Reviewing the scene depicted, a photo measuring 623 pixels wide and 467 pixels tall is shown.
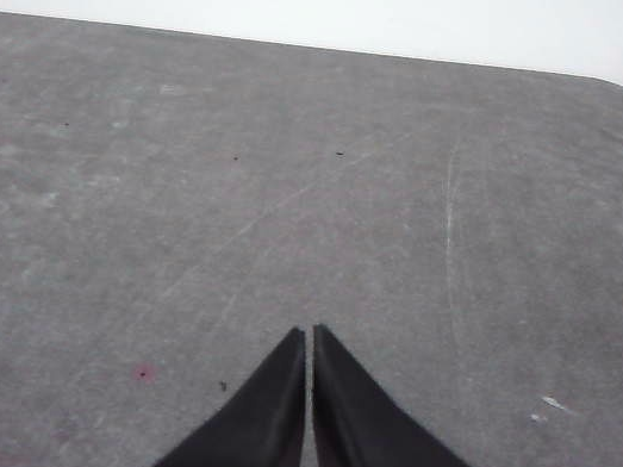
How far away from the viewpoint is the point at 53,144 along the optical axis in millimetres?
413

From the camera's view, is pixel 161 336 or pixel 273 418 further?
pixel 161 336

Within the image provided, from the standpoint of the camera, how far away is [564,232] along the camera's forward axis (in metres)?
0.390

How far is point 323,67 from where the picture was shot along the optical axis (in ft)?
2.076

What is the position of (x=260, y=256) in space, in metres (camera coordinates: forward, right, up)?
(0.329, -0.031, -0.014)

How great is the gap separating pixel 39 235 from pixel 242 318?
0.139m

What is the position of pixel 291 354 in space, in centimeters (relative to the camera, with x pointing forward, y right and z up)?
(10.9, -0.4, -2.4)

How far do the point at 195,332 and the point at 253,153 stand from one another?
20.0 cm

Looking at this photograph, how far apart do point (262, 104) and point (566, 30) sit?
1.366 feet

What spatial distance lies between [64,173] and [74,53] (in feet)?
0.862

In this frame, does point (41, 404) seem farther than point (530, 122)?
No

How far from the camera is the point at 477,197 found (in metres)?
0.418

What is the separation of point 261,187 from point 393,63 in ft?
1.171

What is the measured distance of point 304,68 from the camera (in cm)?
62.2

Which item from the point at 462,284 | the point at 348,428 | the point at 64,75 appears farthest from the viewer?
the point at 64,75

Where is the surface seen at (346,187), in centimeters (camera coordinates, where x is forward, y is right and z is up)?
(40.8, 2.6, 3.5)

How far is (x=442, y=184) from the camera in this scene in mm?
430

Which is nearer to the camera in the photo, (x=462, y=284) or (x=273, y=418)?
(x=273, y=418)

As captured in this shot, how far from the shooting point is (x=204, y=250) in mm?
329

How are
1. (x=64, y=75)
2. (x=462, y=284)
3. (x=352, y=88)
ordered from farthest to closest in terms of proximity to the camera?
(x=352, y=88), (x=64, y=75), (x=462, y=284)

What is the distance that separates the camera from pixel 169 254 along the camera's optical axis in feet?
1.056

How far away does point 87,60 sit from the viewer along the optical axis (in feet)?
1.856

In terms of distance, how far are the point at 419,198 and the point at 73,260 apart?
0.243 m
